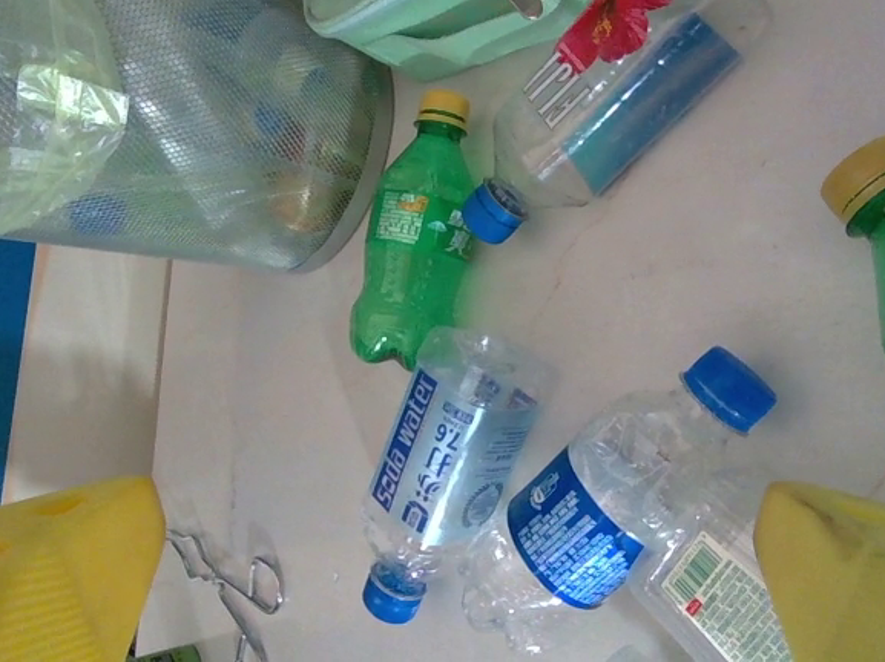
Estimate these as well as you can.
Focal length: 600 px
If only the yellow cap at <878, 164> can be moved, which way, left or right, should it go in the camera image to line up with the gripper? Left
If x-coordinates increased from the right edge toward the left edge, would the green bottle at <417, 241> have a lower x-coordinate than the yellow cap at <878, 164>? No
